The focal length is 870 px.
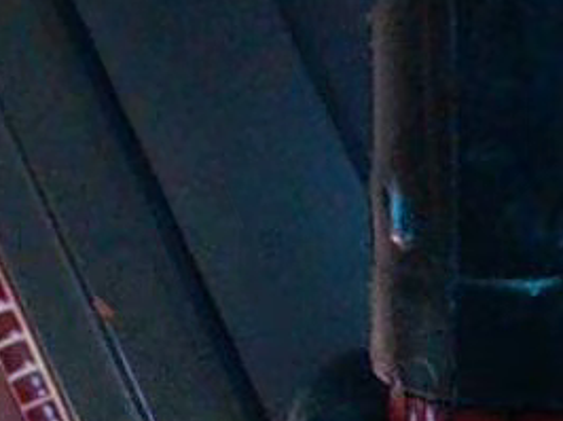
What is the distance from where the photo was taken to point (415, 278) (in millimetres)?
60

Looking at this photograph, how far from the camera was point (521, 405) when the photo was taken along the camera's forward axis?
0.057 m

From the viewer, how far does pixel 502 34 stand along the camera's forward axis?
0.057m

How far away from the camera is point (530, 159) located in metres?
0.057

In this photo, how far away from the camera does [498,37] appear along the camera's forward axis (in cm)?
5.7

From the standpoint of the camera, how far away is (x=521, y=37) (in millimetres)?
57

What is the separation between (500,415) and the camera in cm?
5.8

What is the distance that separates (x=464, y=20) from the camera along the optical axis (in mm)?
58

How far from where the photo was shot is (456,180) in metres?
0.058
